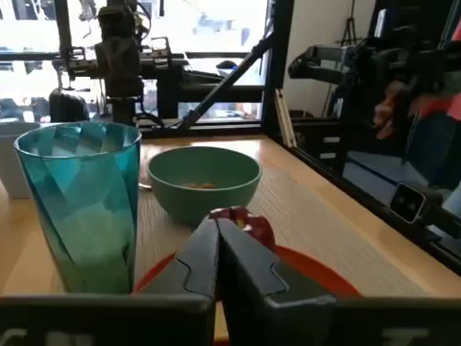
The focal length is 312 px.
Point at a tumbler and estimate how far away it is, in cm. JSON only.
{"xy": [83, 208], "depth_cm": 21.0}
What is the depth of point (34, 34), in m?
3.177
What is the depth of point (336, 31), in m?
3.291
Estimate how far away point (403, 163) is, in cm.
291.0
